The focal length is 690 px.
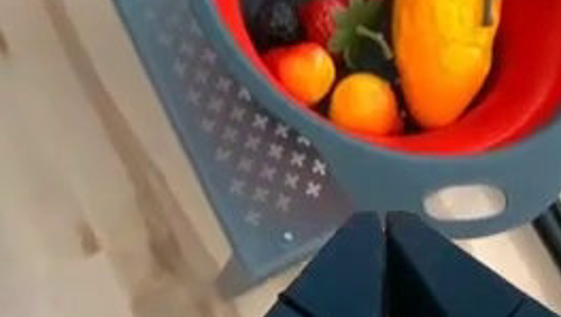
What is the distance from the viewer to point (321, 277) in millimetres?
81

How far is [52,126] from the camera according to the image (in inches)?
17.87

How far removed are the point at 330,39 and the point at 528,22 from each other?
0.320 ft

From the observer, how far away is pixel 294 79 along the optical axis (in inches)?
12.30

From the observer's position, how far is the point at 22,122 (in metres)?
0.452

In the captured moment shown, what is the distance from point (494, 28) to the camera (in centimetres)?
30.3

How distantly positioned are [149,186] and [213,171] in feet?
0.461

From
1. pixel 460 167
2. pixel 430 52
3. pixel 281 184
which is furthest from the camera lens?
pixel 281 184

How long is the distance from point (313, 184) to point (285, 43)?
0.220 ft

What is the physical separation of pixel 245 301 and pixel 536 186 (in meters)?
0.232

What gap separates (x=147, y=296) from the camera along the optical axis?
434 millimetres

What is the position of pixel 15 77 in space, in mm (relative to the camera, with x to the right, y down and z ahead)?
(-169, -53, 459)

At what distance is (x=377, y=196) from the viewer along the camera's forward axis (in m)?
0.248

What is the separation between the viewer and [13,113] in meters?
0.452

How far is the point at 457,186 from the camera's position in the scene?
0.827 ft

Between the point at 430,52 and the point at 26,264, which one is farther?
the point at 26,264

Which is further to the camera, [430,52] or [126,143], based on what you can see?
[126,143]

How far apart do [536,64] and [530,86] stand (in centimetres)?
1.3

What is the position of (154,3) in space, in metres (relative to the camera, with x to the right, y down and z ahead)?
(-0.061, -0.076, 0.342)

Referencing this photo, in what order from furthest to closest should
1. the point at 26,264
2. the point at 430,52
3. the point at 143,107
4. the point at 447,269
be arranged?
the point at 143,107 > the point at 26,264 > the point at 430,52 > the point at 447,269

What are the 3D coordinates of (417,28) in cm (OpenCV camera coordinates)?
(6.2, -5.8, 30.5)

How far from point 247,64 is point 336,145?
4.4cm

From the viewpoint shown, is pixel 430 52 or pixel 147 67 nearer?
pixel 430 52
